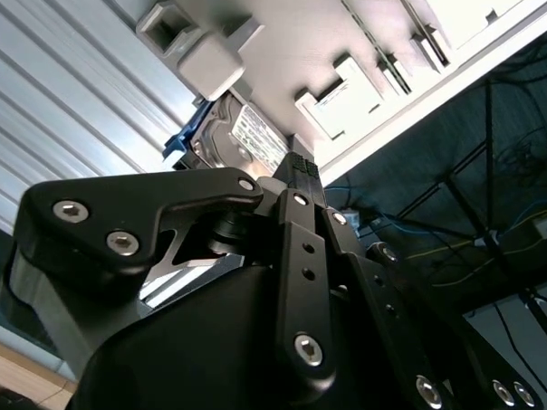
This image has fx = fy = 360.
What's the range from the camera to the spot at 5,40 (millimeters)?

336 millimeters

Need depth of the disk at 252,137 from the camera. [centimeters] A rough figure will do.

29 centimeters

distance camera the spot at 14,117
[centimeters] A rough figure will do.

38 centimeters

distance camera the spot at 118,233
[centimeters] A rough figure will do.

7 centimeters

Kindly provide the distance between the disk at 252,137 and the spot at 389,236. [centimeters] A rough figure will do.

120 centimeters

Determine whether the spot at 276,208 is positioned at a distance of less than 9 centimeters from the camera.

No

